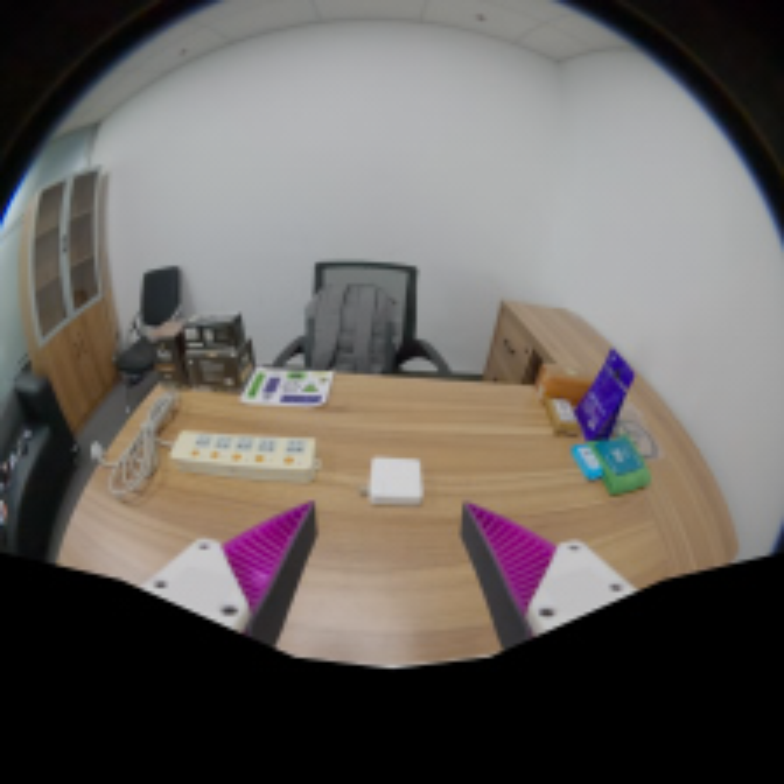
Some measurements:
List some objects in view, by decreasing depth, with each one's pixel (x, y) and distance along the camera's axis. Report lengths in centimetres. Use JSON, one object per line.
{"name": "black office chair", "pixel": [162, 288], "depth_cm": 144.0}
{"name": "wooden cabinet", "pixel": [516, 355], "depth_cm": 119.5}
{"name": "black office chair", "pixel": [397, 281], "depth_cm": 115.9}
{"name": "gray backpack", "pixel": [348, 327], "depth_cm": 104.7}
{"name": "small brown box", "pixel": [565, 383], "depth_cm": 65.2}
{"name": "small brown box", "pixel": [561, 414], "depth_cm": 60.2}
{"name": "black box", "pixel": [208, 369], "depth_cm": 58.0}
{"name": "blue packet", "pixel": [596, 411], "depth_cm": 56.9}
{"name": "black box", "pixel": [201, 330], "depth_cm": 53.5}
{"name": "black box", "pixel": [169, 341], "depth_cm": 53.0}
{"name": "blue packet", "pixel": [586, 460], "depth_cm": 50.6}
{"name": "green packet", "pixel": [624, 470], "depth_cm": 46.8}
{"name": "white square box", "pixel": [393, 481], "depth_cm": 44.7}
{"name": "white power strip", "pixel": [246, 456], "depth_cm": 44.2}

